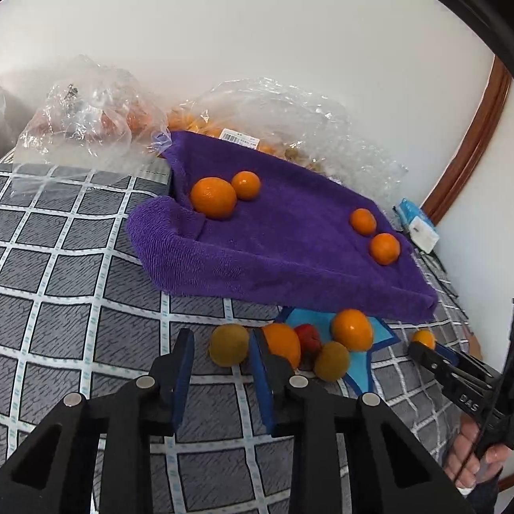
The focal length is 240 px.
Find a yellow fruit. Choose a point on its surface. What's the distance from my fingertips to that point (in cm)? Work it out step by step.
Where the fingertips would meet: pixel (220, 336), depth ≈ 13.1 cm
Yellow fruit: pixel (228, 344), depth ≈ 12.7 cm
Ahead = object depth - fingertip depth = 12.7 - 13.1 = -0.4 cm
Right of the fingertips ≈ 0.5 cm
Down from the fingertips ≈ 0.3 cm
Straight-line distance = sqrt(ahead^2 + right^2 + down^2) = sqrt((-0.4)^2 + 0.5^2 + 0.3^2) = 0.7 cm
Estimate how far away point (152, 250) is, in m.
0.14
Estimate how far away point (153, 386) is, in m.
0.07
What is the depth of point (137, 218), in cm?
14.0
